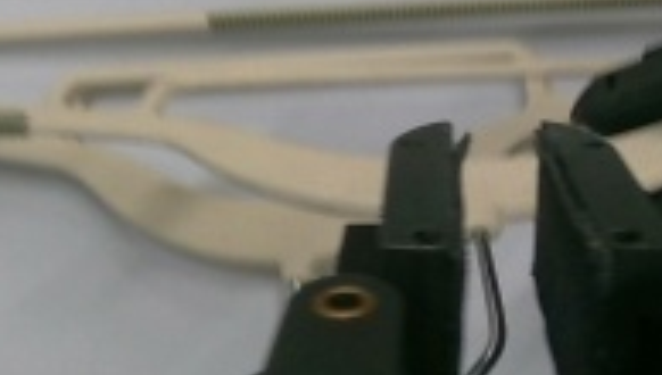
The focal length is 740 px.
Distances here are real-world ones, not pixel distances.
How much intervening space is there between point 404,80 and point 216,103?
6.1cm

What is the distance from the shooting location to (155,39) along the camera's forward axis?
0.257 meters

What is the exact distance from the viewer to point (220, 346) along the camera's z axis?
20.7 centimetres

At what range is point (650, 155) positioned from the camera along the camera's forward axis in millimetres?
155

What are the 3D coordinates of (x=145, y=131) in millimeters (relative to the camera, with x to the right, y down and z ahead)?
(-55, -17, 229)

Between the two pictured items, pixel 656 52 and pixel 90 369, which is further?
pixel 90 369

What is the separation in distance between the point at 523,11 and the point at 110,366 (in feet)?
0.556

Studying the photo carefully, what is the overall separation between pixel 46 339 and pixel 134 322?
0.078 feet

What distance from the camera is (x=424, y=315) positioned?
0.073 m

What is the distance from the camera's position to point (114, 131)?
23.0cm

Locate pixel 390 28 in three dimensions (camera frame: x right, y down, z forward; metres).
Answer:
(0.021, -0.054, 0.250)

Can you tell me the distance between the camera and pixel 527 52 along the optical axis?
0.239 m

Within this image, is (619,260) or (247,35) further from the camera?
(247,35)

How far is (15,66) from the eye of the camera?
0.255 meters

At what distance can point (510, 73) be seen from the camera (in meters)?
0.235

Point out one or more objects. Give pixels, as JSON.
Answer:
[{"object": "thin wire hook", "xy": [496, 325]}]

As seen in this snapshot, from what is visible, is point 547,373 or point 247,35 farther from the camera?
point 247,35

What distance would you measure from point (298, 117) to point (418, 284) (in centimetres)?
16.8
